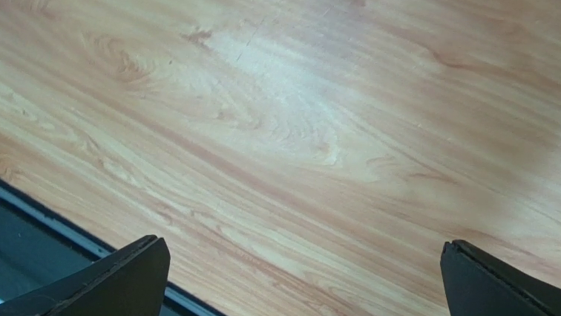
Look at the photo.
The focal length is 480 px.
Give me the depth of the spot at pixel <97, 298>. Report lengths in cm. 10cm, roughly.
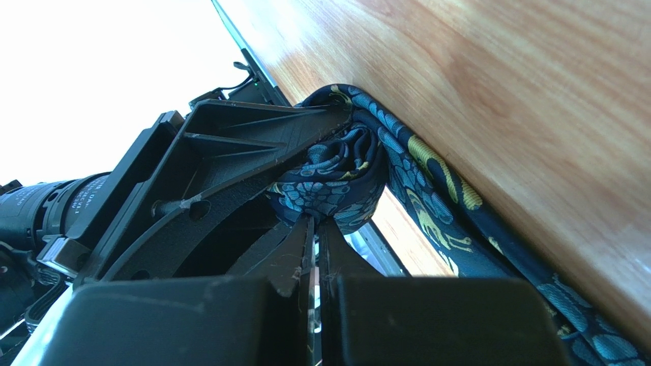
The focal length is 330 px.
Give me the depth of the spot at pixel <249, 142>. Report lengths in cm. 15cm, roughly.
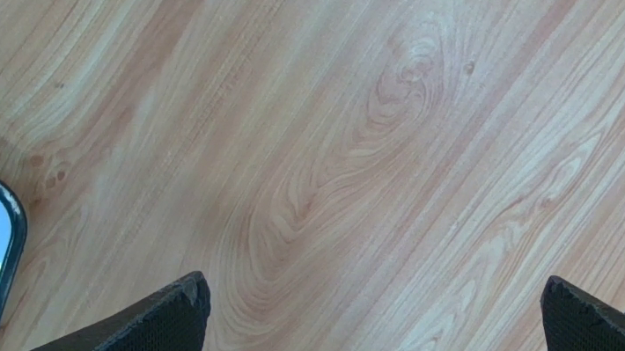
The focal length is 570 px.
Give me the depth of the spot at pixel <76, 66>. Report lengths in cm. 26cm, roughly.
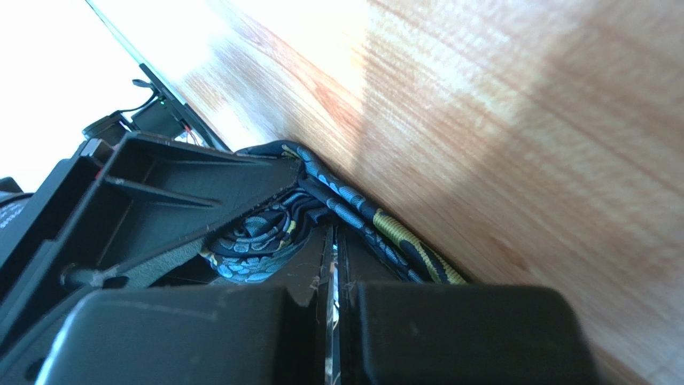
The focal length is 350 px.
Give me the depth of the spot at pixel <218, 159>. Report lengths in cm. 15cm, roughly.
